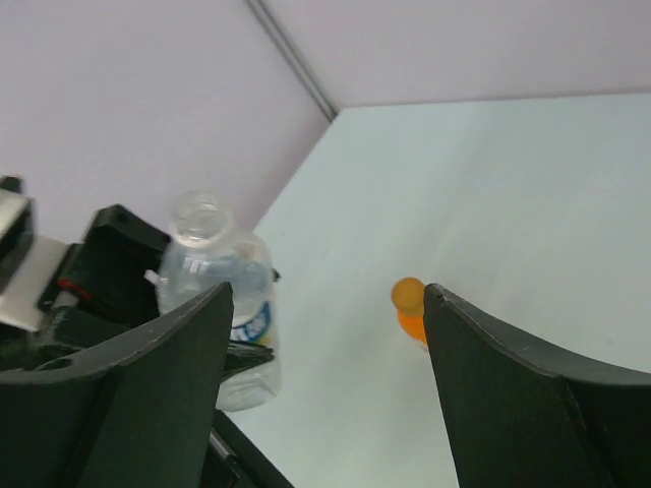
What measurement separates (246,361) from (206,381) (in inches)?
5.12

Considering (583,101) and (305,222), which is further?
(305,222)

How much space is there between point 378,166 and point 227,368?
2.003ft

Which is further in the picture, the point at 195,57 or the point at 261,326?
the point at 195,57

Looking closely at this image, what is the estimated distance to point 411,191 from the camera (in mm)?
693

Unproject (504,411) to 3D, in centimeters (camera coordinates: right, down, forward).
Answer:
(3.5, 3.3, 8.0)

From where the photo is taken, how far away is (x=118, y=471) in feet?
0.24

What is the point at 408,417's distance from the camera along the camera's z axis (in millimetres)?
475

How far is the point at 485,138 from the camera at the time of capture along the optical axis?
665 millimetres

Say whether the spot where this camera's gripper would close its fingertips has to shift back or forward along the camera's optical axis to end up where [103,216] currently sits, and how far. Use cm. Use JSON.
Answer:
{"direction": "forward", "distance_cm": 10.8}

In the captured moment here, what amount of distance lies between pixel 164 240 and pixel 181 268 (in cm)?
7.8

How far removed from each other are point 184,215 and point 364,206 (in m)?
0.56

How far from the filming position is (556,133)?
1.933ft

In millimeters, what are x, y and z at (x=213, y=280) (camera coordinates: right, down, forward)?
(-62, 18, 212)

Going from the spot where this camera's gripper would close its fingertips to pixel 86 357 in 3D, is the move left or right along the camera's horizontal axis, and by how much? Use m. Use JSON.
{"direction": "left", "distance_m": 0.049}

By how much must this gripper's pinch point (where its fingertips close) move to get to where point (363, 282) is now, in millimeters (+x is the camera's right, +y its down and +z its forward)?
(55, 40, 485)

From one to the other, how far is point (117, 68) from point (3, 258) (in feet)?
2.07

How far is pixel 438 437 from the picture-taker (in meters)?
0.44

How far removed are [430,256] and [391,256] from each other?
6.7 cm

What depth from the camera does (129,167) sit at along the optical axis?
759mm

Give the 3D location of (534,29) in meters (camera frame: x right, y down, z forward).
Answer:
(0.299, -0.317, 0.574)

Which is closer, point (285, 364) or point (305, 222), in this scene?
point (285, 364)

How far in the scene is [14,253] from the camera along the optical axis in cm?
21.7

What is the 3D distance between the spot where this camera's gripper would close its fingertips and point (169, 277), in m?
0.12

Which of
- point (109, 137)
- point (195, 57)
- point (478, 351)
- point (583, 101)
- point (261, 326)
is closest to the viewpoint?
point (478, 351)

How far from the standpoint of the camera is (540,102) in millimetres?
642

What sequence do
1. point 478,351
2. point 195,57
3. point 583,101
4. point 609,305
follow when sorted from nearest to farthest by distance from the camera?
point 478,351, point 609,305, point 583,101, point 195,57
